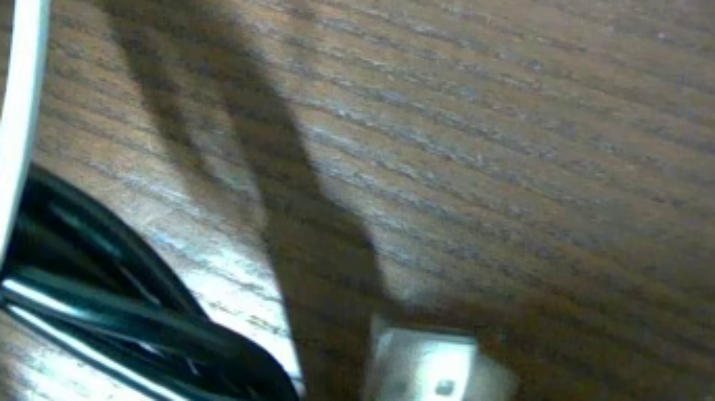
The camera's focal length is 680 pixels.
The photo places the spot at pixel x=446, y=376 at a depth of 9 centimeters.
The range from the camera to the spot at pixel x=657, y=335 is 9 centimeters.
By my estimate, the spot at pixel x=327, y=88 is 9 centimeters from the camera.
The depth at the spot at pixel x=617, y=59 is 9 centimeters.
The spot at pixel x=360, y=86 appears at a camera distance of 9 centimeters.
